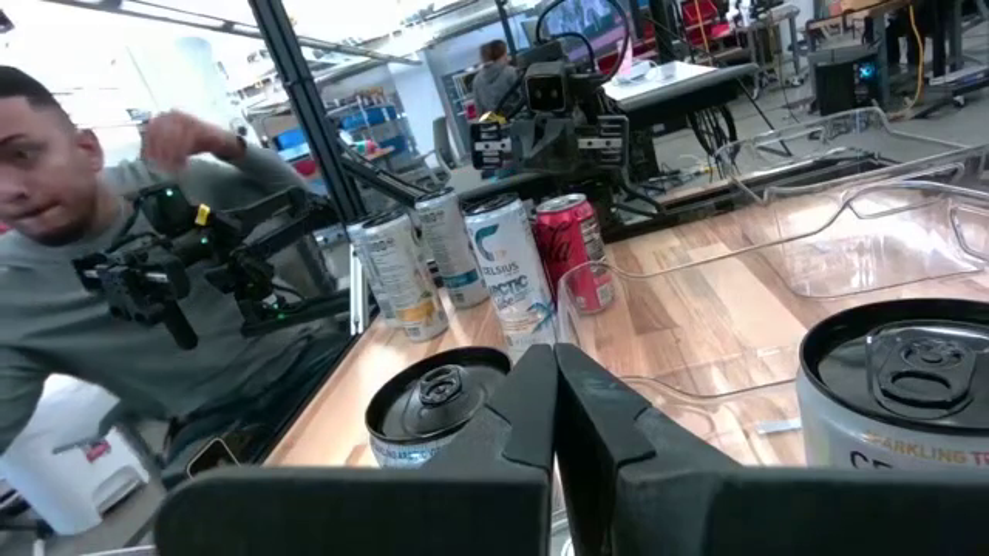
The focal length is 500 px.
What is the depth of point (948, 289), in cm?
39.2
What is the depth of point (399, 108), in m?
4.803
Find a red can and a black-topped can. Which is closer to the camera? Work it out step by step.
Red can: at (567, 230), depth ≈ 51.7 cm
Black-topped can: at (427, 402), depth ≈ 16.9 cm
Comparison: 16.9 < 51.7
Answer: black-topped can
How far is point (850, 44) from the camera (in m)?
4.361
